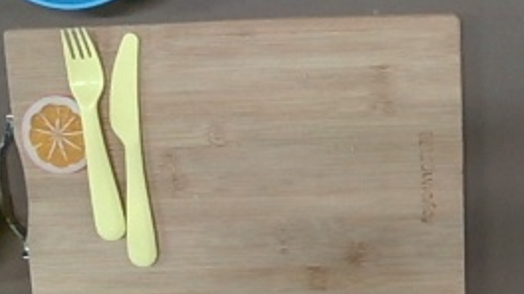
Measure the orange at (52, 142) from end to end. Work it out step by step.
Physical size ≈ 5.6 cm
Edge pixels: (52, 96), (52, 171)
Size in pixels = 171 - 96 = 75 px
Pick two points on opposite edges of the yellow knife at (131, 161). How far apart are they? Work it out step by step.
Physical size ≈ 16.3 cm
Edge pixels: (120, 45), (141, 265)
Size in pixels = √((141 - 120)² + (265 - 45)²) = 221 px
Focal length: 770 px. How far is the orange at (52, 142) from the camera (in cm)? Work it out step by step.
Depth = focal length × physical size / size in pixels = 770 × 5.6 / 75 = 57.5 cm
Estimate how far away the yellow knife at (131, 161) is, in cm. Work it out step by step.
Depth = focal length × physical size / size in pixels = 770 × 16.3 / 221 = 56.8 cm
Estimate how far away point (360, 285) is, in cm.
57.3
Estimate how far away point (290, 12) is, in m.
0.557
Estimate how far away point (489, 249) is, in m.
0.580
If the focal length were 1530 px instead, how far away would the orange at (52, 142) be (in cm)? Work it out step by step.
Depth = focal length × physical size / size in pixels = 1530 × 5.6 / 75 = 114.2 cm
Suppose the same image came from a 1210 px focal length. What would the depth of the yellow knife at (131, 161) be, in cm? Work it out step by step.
Depth = focal length × physical size / size in pixels = 1210 × 16.3 / 221 = 89.2 cm
